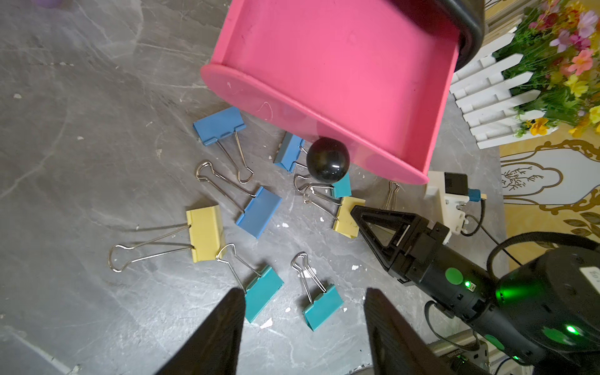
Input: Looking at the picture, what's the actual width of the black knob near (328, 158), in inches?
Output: 1.2 inches.
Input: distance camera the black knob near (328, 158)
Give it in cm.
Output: 13.8 centimetres.
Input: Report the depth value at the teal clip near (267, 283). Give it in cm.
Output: 23.4 centimetres.
